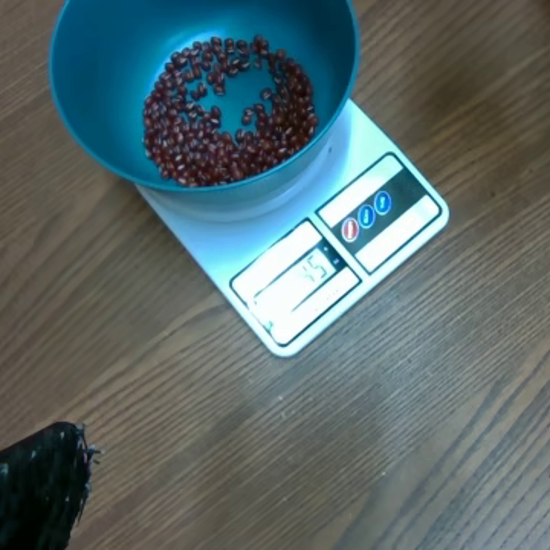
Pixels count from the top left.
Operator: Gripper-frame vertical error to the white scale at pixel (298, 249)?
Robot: down by 5.5 centimetres
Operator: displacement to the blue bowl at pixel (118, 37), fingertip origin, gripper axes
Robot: left by 13.1 centimetres, then up by 7.1 centimetres, then forward by 26.9 centimetres
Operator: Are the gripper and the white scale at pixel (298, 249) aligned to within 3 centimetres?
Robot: no
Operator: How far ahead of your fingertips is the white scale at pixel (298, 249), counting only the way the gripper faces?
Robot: 22.9 centimetres
